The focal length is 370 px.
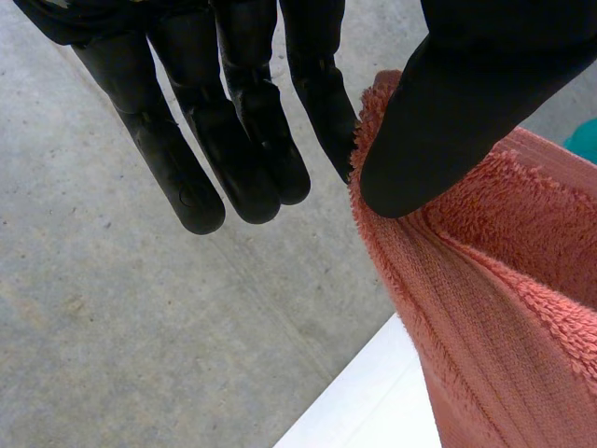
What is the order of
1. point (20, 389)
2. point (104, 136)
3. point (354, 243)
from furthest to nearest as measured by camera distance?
1. point (354, 243)
2. point (104, 136)
3. point (20, 389)

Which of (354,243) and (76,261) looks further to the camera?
(354,243)

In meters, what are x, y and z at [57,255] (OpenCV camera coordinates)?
(-0.398, 0.046, 0.598)

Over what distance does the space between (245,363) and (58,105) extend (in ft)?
1.866

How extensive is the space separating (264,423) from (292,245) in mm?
332

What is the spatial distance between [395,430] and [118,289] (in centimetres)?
48.2

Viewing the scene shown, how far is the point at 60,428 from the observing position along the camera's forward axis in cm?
55.5

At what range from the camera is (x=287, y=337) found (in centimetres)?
70.2

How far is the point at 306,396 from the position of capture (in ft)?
2.267

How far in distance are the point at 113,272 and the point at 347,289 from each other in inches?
17.47

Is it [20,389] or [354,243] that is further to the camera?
[354,243]

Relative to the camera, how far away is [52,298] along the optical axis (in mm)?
584

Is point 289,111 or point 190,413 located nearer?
point 190,413

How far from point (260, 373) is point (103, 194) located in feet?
1.402

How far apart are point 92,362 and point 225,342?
0.700ft

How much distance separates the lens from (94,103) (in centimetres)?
66.4

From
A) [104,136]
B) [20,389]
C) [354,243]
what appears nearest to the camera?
[20,389]

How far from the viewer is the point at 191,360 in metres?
0.636

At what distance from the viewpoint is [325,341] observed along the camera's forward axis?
72.5 centimetres

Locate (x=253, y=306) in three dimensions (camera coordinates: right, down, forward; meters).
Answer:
(-0.087, 0.150, 0.691)

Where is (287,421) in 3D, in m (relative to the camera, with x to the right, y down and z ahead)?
(-0.021, 0.357, 0.670)

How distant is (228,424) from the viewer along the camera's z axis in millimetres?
636

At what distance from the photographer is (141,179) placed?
0.666 m
